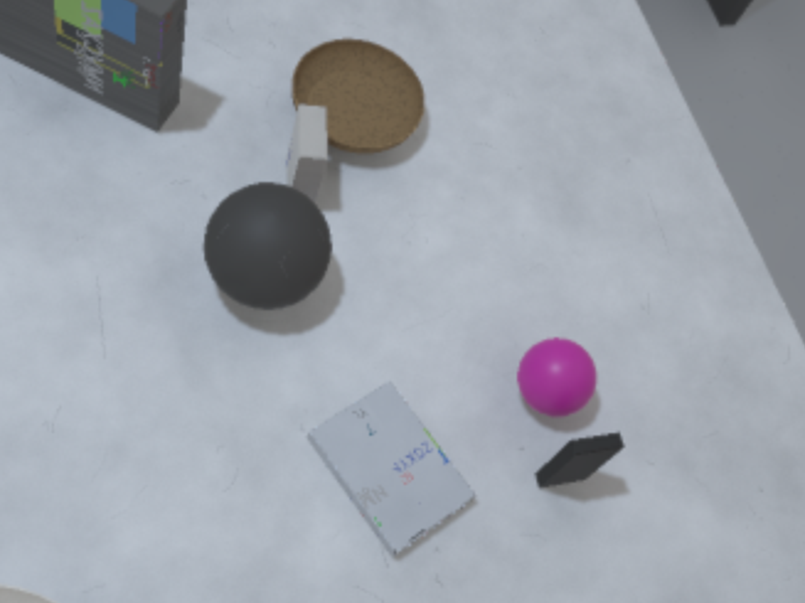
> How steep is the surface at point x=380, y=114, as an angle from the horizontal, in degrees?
0 deg.
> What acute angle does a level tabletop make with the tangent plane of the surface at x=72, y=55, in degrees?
90 deg.
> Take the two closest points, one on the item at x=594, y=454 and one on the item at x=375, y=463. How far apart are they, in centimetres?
3.8 centimetres.
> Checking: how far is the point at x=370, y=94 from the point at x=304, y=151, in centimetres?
10.6 centimetres.
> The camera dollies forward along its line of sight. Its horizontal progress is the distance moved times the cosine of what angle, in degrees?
60 deg.
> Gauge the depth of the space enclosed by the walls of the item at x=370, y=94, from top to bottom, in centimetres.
1.7 centimetres.
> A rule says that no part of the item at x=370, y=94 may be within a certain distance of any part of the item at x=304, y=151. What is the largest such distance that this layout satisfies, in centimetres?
0.5 centimetres.
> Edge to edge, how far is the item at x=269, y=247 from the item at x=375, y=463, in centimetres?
6.0 centimetres.
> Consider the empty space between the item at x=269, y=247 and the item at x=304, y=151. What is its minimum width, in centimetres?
1.4 centimetres.
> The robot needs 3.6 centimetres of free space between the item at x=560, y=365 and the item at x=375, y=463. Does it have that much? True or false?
True.
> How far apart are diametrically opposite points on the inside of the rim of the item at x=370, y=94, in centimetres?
7.8 centimetres.
